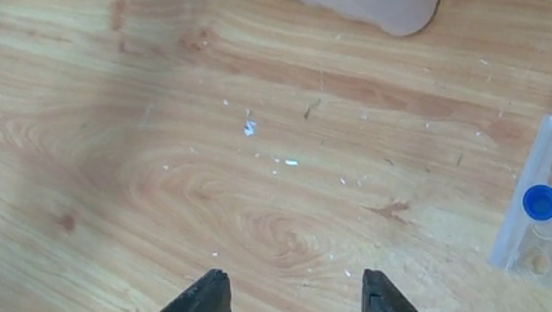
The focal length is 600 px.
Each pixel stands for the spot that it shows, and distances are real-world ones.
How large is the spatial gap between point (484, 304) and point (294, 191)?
0.132 m

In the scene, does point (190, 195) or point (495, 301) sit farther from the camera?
point (190, 195)

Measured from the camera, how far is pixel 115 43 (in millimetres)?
485

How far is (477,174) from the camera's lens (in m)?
0.315

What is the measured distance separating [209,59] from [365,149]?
0.464ft

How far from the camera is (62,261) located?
1.522 feet

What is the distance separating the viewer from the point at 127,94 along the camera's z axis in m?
0.466

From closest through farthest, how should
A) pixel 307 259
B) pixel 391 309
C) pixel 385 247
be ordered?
pixel 391 309 → pixel 385 247 → pixel 307 259

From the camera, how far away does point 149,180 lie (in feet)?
1.427

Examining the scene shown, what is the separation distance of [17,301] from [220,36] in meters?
0.263

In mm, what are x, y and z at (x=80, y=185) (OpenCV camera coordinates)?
(-149, 24, 471)

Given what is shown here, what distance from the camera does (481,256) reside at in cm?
30.4

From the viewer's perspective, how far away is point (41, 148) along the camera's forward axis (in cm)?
50.5

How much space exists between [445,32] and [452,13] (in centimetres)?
1.2

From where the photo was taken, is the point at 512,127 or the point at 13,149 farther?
the point at 13,149

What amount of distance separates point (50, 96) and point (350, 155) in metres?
0.280

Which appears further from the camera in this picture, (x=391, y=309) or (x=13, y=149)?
(x=13, y=149)

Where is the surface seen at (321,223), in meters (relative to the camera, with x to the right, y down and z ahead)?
(0.028, 0.041, 0.357)

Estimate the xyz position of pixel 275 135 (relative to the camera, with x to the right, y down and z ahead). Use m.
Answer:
(0.000, -0.012, 0.388)

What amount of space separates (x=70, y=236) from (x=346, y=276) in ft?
0.765

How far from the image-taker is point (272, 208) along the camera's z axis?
377 millimetres

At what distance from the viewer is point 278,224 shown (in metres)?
0.372

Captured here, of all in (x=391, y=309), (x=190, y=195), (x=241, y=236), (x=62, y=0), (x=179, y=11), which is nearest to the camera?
(x=391, y=309)
